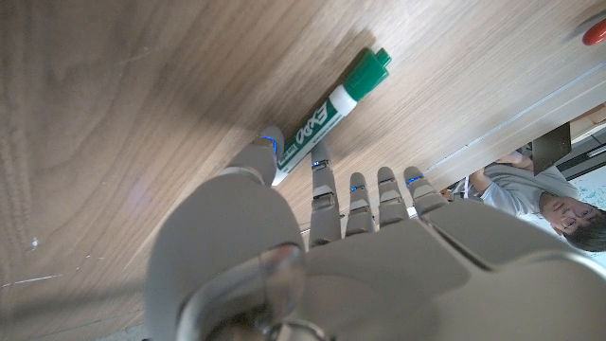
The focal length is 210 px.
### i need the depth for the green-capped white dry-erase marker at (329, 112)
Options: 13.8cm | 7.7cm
13.8cm

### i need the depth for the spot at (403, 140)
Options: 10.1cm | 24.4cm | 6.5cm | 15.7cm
24.4cm

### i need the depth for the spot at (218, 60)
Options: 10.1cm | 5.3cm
10.1cm

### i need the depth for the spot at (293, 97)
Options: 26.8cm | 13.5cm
13.5cm

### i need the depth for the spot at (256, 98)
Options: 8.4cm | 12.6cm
12.6cm

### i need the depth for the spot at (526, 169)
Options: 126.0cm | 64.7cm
126.0cm

